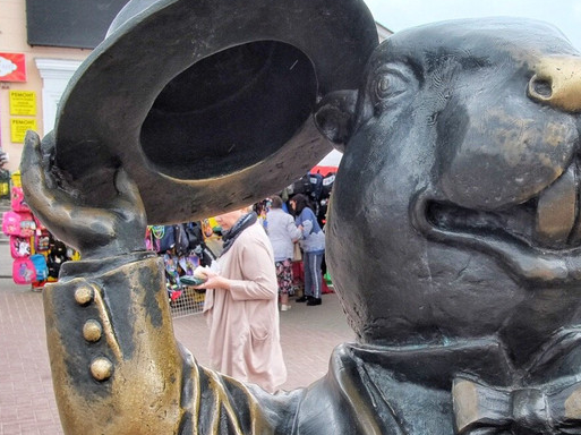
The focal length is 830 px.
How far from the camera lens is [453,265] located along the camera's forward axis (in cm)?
123

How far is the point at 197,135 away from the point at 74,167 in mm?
251

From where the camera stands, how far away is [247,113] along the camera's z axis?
156cm

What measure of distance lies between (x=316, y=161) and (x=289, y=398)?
1.56ft

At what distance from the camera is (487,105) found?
122 centimetres

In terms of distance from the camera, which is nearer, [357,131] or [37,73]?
[357,131]

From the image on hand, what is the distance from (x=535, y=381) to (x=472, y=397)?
123 mm

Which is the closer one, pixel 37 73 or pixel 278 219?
pixel 278 219

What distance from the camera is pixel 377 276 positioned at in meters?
1.31

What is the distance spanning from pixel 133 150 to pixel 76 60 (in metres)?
24.7

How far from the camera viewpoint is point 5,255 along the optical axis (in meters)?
19.2

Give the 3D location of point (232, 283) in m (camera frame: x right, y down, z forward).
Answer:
(-0.38, 0.45, 5.68)

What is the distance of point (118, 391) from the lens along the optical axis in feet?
4.17

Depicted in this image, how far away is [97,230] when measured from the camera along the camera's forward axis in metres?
1.33

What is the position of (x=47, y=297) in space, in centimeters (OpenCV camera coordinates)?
(-37, 12, 131)

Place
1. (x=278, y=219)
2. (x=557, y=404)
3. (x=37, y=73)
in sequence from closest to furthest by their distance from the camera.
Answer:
1. (x=557, y=404)
2. (x=278, y=219)
3. (x=37, y=73)

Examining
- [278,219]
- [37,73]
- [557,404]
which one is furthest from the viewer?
[37,73]

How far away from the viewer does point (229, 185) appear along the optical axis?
156 cm

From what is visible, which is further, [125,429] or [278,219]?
[278,219]

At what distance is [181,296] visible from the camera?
11618 millimetres

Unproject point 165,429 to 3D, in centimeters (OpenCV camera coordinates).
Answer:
(-19, 33, 128)

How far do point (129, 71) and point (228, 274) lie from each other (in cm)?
461

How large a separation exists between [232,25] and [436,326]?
22.1 inches
